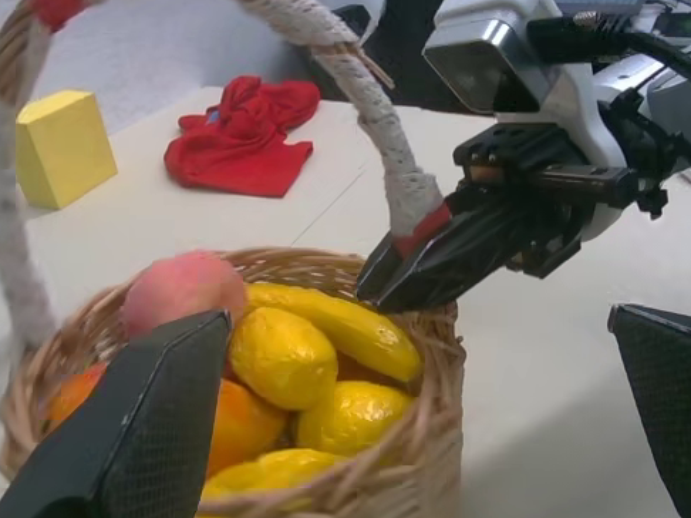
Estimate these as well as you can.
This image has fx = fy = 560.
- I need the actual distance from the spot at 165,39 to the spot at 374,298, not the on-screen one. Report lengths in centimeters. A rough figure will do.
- approx. 70 centimeters
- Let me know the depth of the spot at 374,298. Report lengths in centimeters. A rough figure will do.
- approx. 23 centimeters
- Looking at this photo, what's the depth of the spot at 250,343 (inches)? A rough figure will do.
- approx. 10 inches
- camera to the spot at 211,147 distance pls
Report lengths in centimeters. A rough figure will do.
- approx. 71 centimeters
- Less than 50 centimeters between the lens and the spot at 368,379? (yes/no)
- yes
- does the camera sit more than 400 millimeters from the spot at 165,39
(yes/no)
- yes
